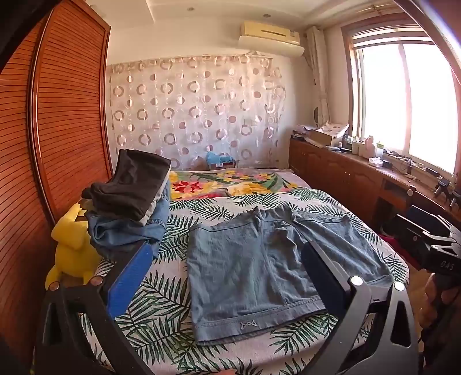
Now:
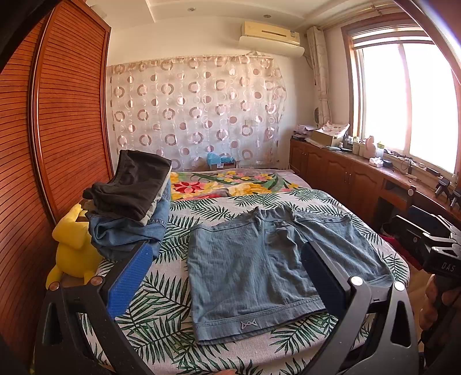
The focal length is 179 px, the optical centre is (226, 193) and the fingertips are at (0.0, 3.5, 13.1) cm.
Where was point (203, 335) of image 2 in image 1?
[202, 335]
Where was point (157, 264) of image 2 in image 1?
[156, 264]
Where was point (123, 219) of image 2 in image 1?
[122, 219]
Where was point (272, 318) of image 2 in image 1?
[271, 319]
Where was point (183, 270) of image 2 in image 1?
[182, 270]
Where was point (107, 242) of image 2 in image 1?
[107, 242]
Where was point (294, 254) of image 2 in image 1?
[294, 255]
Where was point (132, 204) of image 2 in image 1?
[131, 204]
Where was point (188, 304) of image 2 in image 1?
[187, 304]
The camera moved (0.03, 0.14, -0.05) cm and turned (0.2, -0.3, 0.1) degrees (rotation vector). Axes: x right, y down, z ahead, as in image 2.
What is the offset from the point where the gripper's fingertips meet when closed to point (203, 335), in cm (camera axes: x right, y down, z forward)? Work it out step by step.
In image 1: (202, 335)
Lens distortion: too large to triangulate
Depth by eye ≈ 17.7 cm
Right of the camera ≈ -3.0 cm
Down from the camera ≈ 18.5 cm
Offset = (right, down, depth) - fingertips = (-3.0, 18.5, 17.7) - (0.0, 3.5, 13.1) = (-3.0, 15.0, 4.6) cm
Between the fingers? no
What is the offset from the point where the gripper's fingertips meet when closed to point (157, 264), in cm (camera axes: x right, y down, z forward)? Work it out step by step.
In image 1: (156, 264)
Lens distortion: too large to triangulate
Depth by eye ≈ 30.8 cm
Right of the camera ≈ -13.3 cm
Down from the camera ≈ 13.8 cm
Offset = (right, down, depth) - fingertips = (-13.3, 13.8, 30.8) - (0.0, 3.5, 13.1) = (-13.3, 10.3, 17.7) cm
Between the fingers? no
